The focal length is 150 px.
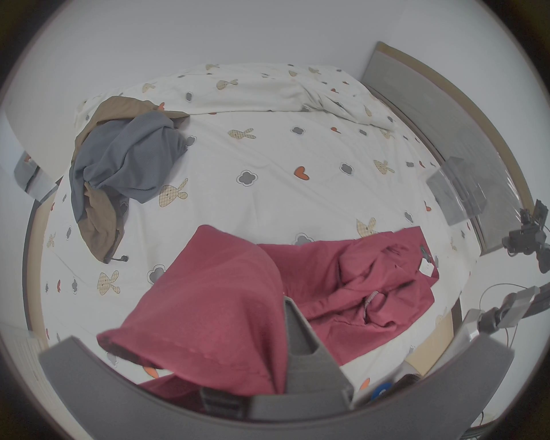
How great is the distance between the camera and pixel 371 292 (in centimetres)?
21.4

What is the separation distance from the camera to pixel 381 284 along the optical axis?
20.4 cm

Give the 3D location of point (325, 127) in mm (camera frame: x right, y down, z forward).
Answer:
(178, -329, 453)

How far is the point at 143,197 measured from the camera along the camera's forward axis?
0.888 ft

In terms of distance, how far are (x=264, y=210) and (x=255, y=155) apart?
15.9 centimetres

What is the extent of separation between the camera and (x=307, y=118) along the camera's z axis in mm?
465

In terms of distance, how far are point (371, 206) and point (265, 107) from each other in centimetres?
47.9

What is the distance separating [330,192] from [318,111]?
409mm

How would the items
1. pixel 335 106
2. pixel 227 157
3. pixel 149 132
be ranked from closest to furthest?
pixel 149 132, pixel 227 157, pixel 335 106

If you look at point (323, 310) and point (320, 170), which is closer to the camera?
point (323, 310)

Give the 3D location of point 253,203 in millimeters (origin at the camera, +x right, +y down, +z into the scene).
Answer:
(-43, -36, 305)

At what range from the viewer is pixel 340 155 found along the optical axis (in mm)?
397

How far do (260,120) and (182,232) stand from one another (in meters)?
0.42

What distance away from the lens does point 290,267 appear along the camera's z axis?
23.5 cm

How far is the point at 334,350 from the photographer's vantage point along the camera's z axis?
18.9 centimetres

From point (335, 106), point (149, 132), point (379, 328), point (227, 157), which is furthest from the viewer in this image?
point (335, 106)

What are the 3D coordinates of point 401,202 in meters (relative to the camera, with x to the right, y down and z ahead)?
(0.374, -0.054, 0.357)

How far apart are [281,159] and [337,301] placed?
13.17 inches

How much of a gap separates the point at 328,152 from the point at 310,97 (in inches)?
10.70

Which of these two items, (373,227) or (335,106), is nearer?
(373,227)

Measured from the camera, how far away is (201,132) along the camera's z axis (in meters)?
0.38

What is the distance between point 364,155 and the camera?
1.365 ft
